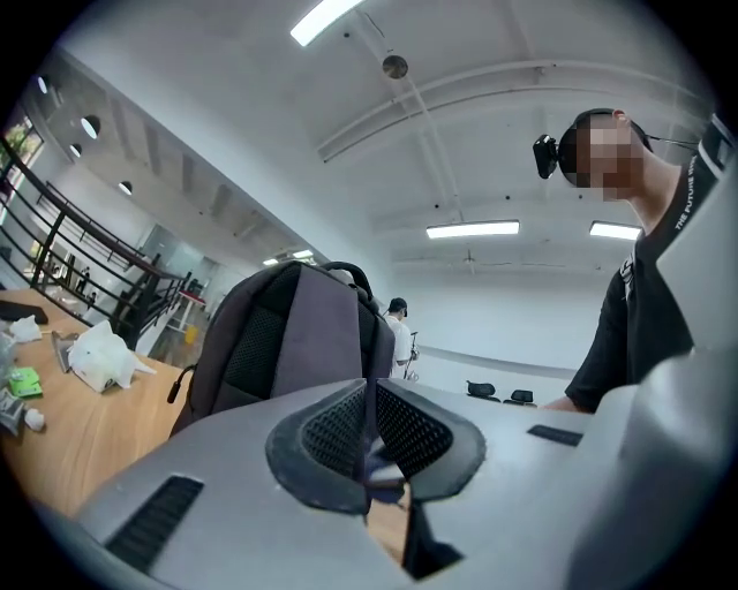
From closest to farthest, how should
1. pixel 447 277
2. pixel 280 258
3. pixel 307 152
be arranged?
pixel 307 152 → pixel 447 277 → pixel 280 258

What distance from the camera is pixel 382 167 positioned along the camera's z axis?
2.253 m

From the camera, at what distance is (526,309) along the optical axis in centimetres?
245.2

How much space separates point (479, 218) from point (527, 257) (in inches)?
45.71

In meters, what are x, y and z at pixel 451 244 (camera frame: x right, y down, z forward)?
(1.547, -0.937, 3.108)

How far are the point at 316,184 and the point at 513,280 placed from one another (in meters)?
3.779

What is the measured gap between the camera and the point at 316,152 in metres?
2.173

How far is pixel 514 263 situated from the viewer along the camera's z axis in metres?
2.540

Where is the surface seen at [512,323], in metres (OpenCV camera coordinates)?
(2.459, 0.516, 2.520)

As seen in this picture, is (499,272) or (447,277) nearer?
(499,272)

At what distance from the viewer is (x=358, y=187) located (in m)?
2.704

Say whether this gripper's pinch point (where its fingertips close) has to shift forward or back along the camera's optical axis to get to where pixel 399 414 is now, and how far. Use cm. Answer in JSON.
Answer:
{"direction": "back", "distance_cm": 2.6}

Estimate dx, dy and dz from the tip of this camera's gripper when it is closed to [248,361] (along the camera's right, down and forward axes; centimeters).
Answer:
(-12.5, 1.2, 3.1)

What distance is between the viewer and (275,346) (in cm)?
15.1

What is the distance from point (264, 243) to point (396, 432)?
6608 mm

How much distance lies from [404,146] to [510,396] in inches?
158.59

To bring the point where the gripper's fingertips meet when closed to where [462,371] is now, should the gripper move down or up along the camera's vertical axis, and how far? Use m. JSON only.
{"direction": "down", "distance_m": 1.321}

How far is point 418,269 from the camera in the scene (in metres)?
3.924

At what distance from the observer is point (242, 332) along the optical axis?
146 mm

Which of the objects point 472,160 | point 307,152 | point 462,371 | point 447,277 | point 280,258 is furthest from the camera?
point 280,258

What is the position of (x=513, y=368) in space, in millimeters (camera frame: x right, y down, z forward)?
(2363, 1237, 2279)

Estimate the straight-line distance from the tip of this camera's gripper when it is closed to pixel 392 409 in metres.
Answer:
0.025

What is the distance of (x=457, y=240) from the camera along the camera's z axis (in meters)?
2.958

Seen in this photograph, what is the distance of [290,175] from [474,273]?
3617 millimetres

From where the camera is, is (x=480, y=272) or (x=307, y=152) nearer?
(x=307, y=152)

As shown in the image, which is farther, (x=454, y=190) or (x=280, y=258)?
(x=280, y=258)

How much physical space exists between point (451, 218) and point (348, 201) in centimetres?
176.9
